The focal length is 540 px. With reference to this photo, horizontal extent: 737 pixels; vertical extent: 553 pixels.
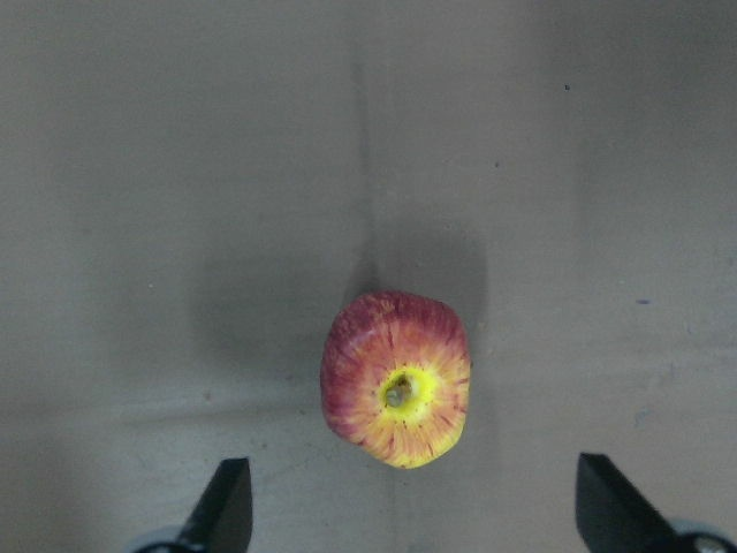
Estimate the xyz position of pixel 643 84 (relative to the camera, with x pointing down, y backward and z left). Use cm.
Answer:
(-9.2, -25.3, -13.0)

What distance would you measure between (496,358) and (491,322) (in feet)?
0.064

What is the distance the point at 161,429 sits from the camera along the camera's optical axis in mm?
264

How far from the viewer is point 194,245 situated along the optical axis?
0.251 m

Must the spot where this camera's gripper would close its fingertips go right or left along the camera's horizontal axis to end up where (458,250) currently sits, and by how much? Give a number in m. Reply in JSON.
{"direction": "right", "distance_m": 0.031}

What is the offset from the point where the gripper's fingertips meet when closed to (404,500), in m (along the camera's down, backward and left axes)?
(0.058, -0.117, -0.006)

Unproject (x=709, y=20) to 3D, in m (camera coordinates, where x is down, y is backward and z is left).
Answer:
(-0.122, -0.250, -0.160)

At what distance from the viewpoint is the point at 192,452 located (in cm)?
26.7

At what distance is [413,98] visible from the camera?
248mm

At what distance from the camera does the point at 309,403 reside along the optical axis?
0.873 ft

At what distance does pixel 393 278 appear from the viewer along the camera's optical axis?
259mm

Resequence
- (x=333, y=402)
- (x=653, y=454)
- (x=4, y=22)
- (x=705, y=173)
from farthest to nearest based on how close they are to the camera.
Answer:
1. (x=653, y=454)
2. (x=705, y=173)
3. (x=4, y=22)
4. (x=333, y=402)

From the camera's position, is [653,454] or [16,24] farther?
[653,454]

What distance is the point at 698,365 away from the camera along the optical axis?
276 mm

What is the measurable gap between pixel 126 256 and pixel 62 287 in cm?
3.3

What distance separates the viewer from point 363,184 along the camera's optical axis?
0.825 feet

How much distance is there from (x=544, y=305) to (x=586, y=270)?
0.027m

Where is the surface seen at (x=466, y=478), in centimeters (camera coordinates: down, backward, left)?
(10.4, -27.8, -5.0)

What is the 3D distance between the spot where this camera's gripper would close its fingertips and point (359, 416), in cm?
4.4

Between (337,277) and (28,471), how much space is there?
0.182m

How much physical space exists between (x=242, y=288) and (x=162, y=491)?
11.2 centimetres

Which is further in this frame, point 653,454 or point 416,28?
point 653,454

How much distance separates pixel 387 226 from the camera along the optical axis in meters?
0.255

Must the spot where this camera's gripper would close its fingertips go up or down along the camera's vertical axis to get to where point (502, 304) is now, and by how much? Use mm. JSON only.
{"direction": "up", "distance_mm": 45}

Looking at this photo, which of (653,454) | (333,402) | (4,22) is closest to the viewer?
(333,402)

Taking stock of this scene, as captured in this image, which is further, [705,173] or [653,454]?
[653,454]

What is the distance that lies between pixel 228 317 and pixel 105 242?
0.066 meters
